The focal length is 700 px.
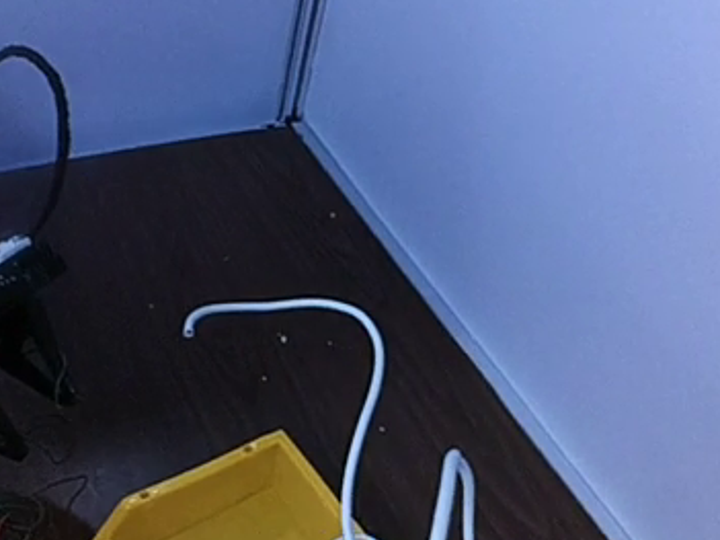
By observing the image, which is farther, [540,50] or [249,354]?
[249,354]

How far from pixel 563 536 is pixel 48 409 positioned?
0.489m

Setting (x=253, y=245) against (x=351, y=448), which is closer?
(x=351, y=448)

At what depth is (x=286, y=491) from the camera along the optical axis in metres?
0.552

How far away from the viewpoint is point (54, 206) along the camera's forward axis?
0.765 metres

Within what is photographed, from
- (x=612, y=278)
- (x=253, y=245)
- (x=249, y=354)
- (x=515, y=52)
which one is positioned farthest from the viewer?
(x=253, y=245)

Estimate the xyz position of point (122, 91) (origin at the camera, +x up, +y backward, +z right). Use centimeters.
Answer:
(23.7, -87.9, -32.1)

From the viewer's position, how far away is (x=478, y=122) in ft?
2.291

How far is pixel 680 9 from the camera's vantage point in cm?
46.5

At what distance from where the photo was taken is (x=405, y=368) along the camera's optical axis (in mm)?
713

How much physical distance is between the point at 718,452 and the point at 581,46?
1.204ft

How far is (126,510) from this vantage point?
462 mm

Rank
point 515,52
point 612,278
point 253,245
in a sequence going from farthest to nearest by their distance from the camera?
point 253,245 > point 515,52 > point 612,278

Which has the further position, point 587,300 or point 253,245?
point 253,245

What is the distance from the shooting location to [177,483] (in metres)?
0.484

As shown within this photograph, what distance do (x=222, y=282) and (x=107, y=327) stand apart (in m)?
0.138

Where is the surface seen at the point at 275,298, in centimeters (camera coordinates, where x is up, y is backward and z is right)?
(-3.1, -74.8, -9.0)

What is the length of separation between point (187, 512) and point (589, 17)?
52.2cm

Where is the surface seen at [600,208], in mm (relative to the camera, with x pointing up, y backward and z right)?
(54, -584, 210)

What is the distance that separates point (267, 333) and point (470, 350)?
22.1cm

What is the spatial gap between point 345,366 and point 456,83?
31.6 cm

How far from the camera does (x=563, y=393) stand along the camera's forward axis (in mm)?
669

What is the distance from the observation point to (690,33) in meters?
0.464
